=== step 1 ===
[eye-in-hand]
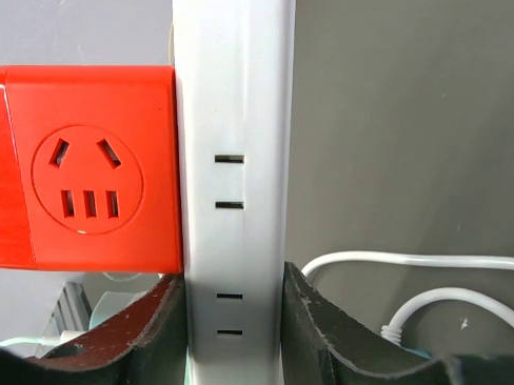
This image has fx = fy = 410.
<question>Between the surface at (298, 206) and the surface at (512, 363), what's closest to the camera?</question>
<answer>surface at (512, 363)</answer>
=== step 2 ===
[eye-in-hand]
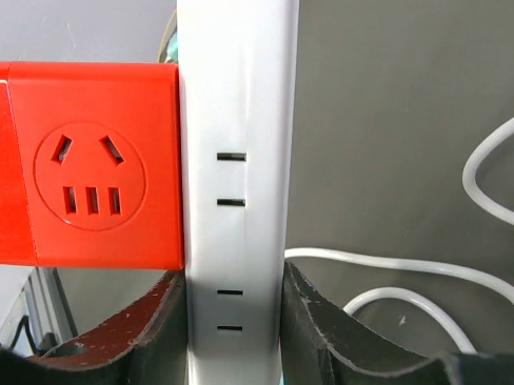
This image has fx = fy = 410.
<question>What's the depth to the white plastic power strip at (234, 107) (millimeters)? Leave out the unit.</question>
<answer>106</answer>
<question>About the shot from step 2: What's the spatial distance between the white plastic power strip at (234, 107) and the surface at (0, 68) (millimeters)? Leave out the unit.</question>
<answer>62</answer>
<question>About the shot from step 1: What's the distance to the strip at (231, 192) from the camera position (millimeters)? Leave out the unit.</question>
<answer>113</answer>
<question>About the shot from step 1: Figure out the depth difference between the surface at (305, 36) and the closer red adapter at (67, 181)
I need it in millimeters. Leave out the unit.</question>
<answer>326</answer>
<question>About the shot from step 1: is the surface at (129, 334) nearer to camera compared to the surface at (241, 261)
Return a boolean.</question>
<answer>true</answer>
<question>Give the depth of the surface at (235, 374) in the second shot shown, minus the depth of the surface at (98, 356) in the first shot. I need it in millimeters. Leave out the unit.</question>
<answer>63</answer>
